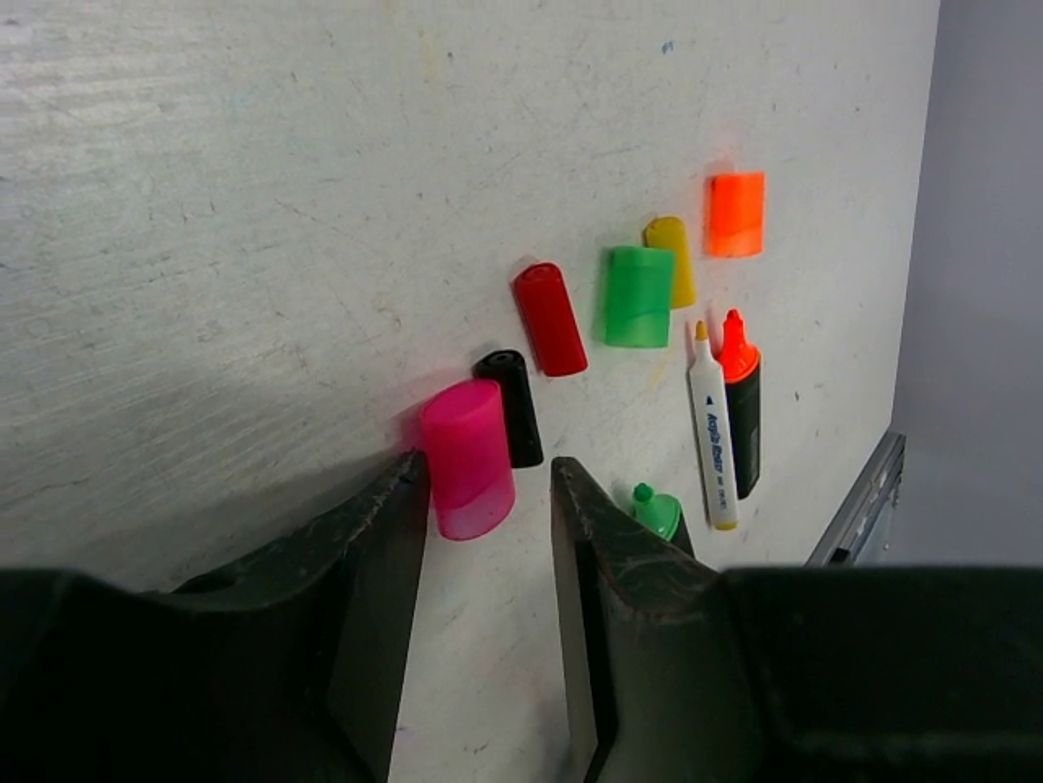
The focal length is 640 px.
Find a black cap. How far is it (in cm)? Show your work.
Pixel: (514, 405)
Edge pixels: (495, 350), (519, 469)
Span in pixels = sqrt((519 - 495)^2 + (469 - 350)^2) = 121 px
Actual span ≈ 3.2 cm
Depth = focal length * actual span / span in pixels = 640 * 3.2 / 121 = 16.9 cm
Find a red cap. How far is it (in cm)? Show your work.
Pixel: (550, 318)
Edge pixels: (531, 264), (565, 375)
Span in pixels = sqrt((565 - 531)^2 + (375 - 264)^2) = 116 px
Actual span ≈ 3.2 cm
Depth = focal length * actual span / span in pixels = 640 * 3.2 / 116 = 17.7 cm
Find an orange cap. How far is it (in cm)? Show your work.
Pixel: (735, 214)
Edge pixels: (734, 172), (734, 258)
Span in pixels = 258 - 172 = 86 px
Actual span ≈ 3.1 cm
Depth = focal length * actual span / span in pixels = 640 * 3.1 / 86 = 23.1 cm
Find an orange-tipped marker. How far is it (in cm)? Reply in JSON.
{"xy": [742, 408], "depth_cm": 27.0}
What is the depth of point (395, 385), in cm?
14.3
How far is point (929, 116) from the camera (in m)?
0.523
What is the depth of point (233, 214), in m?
0.109
